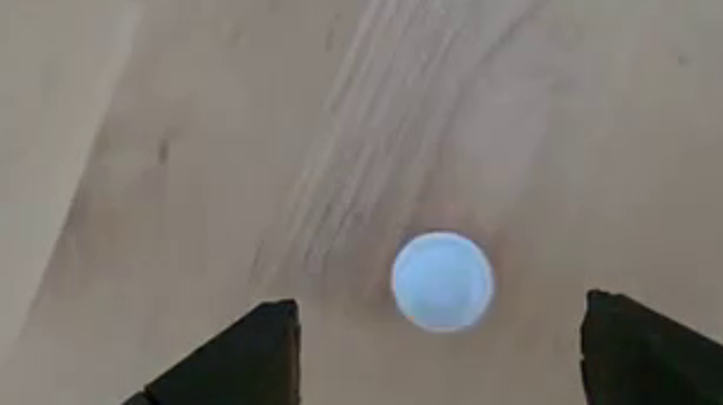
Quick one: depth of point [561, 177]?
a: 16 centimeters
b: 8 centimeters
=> a
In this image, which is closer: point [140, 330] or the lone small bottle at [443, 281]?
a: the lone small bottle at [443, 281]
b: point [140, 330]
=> a
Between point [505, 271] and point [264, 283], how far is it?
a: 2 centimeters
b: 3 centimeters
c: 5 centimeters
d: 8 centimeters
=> c
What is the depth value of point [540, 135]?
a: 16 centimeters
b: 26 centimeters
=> a
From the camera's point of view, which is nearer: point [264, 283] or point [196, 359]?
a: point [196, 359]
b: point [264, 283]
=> a
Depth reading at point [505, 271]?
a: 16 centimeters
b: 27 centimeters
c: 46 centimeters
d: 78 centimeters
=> a
